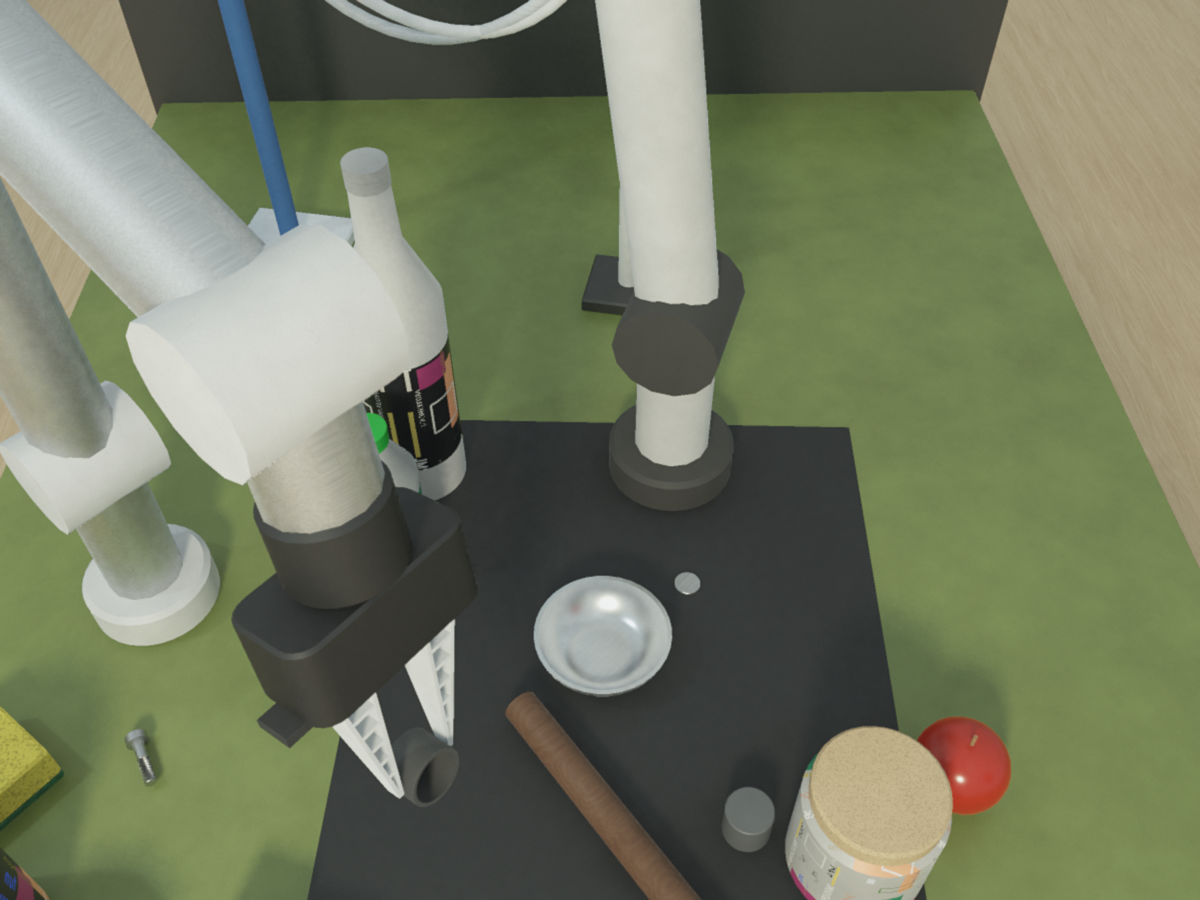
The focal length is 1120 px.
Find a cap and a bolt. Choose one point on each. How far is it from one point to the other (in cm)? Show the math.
Cap: pixel (415, 760), depth: about 58.0 cm
Bolt: pixel (141, 754), depth: about 75.7 cm
Gap in the image plane: about 21.9 cm
Depth gap = 75.7 - 58.0 = 17.7 cm
Total distance = sqrt(gap in the image plane^2 + depth gap^2) = sqrt(21.9^2 + 17.7^2) = 28.2 cm
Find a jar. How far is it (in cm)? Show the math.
Location: (868, 818)
Opposite edges: (793, 813), (951, 813)
Size in pixels = 951 - 793 = 158 px
True size: about 9.0 cm
Distance from the camera = focal length * true size / size in pixels = 1120 * 9.0 / 158 = 63.8 cm
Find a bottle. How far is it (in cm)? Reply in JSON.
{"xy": [421, 310], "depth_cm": 78.1}
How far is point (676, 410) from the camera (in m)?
0.85
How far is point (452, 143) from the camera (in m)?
1.27
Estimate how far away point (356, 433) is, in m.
0.44
